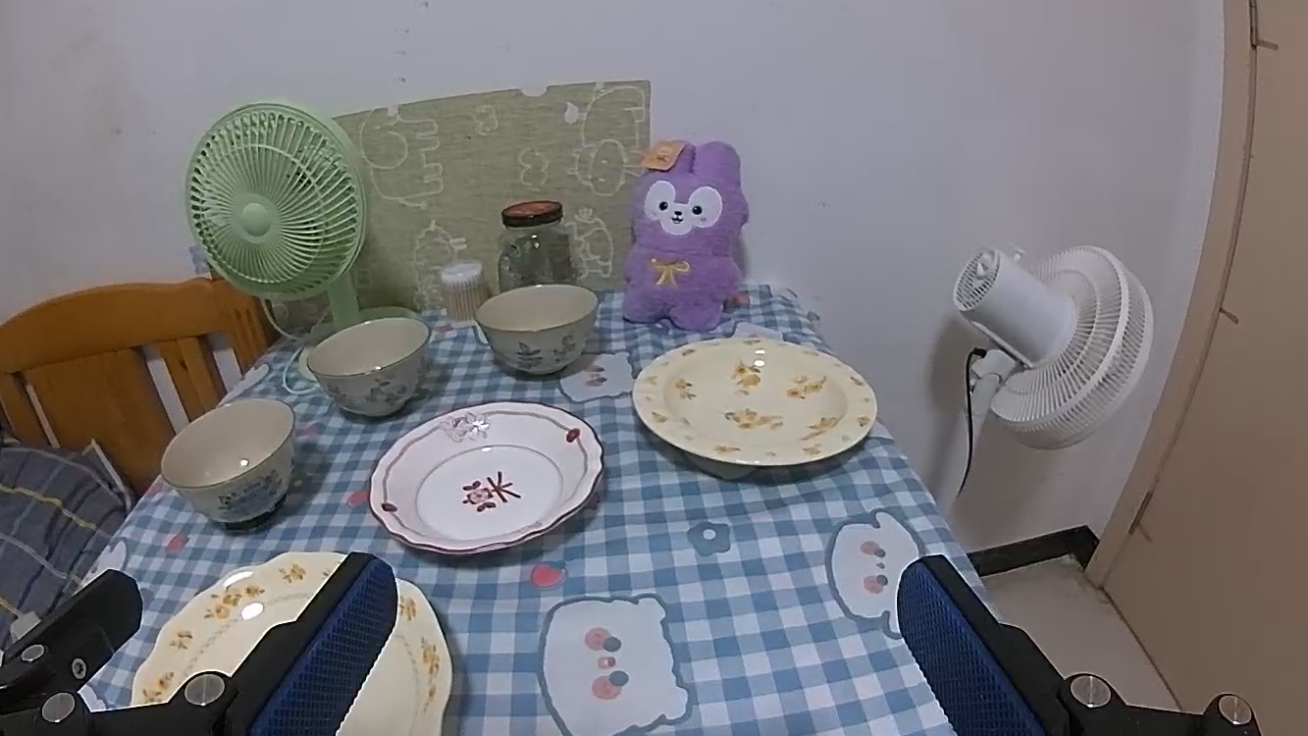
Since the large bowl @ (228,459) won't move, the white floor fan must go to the left in the image to meet it.
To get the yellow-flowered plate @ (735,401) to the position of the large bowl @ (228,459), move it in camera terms 43.3 centimetres to the left, 4.8 centimetres down and 11.6 centimetres back.
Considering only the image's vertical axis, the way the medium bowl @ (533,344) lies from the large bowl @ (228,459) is up.
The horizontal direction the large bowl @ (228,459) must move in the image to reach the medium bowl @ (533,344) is right.
